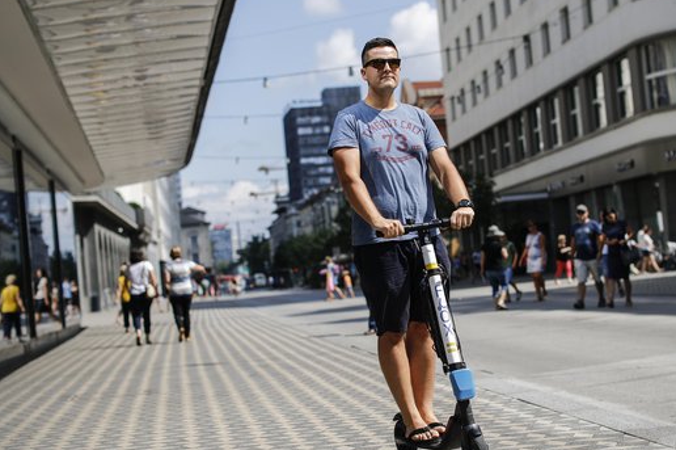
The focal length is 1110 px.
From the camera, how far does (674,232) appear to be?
35.2m

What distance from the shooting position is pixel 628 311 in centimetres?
1706

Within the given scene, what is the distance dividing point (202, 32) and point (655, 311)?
7759 mm

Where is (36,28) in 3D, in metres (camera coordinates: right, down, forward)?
(-3.78, -2.46, 13.95)

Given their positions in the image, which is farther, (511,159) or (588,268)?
(511,159)

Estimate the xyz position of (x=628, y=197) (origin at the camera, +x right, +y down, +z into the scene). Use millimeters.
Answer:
(10036, -950, 38075)

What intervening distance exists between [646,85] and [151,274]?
21.5 meters

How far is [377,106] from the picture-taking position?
5.60 metres

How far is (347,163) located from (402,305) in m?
0.74

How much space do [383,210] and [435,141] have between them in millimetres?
513

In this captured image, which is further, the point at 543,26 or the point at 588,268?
the point at 543,26

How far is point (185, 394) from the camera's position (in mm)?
10105

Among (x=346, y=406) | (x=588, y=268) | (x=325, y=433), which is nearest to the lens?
(x=325, y=433)

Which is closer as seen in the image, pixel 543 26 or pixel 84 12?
pixel 84 12

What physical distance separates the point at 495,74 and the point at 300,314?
25820 mm

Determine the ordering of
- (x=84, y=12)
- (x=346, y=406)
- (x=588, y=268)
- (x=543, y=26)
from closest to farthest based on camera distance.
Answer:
(x=346, y=406)
(x=84, y=12)
(x=588, y=268)
(x=543, y=26)

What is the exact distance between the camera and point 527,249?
24033mm

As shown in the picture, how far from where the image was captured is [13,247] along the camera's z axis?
65.6 feet

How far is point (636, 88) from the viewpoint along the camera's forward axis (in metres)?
36.2

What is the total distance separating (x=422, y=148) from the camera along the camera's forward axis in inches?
218

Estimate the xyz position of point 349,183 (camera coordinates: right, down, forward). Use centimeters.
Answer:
(5, -20, 533)

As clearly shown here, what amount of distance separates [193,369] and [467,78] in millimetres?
47484

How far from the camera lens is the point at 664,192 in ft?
116
